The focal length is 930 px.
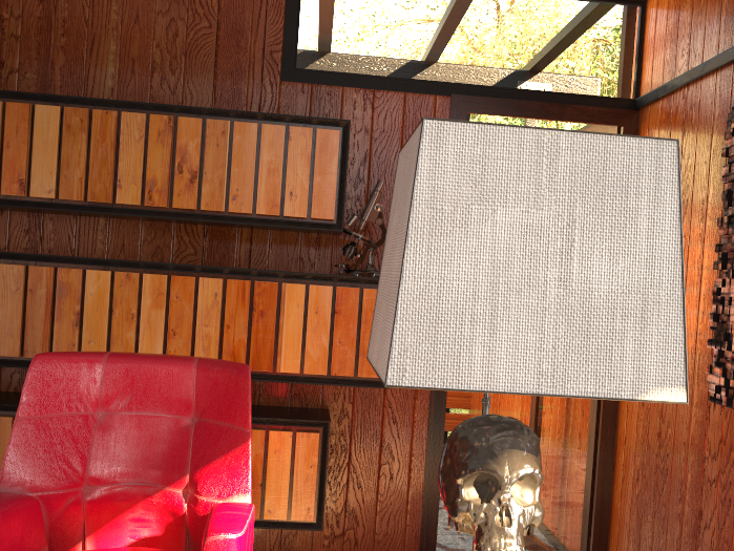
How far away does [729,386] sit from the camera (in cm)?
254

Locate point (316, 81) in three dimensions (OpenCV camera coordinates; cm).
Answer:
(-19, -74, 357)

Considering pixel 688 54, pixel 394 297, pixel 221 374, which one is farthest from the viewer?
pixel 688 54

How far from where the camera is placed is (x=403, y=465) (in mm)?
3577

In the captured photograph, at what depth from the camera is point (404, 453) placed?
358 centimetres

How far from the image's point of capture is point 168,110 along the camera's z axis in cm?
324

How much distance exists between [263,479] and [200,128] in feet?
4.04

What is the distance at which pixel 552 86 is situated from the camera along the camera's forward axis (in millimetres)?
3632

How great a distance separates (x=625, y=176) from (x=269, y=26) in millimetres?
2791

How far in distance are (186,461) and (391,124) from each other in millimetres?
1663

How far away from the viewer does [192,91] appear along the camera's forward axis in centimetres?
353

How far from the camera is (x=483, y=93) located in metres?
3.60

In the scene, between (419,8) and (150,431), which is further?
(419,8)

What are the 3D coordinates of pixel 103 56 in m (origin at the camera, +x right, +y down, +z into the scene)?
(-0.97, -0.81, 3.51)

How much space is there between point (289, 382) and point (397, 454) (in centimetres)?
60

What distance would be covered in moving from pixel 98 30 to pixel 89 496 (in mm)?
1870

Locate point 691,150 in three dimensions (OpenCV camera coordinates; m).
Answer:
(1.08, -0.42, 3.08)

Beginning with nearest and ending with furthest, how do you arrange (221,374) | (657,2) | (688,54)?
(221,374), (688,54), (657,2)

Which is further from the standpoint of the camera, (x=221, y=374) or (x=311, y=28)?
(x=311, y=28)

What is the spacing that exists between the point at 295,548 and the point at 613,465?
128cm

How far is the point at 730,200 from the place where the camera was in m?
2.62

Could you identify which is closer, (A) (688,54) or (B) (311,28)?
(A) (688,54)

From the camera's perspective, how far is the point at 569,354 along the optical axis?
3.08 ft
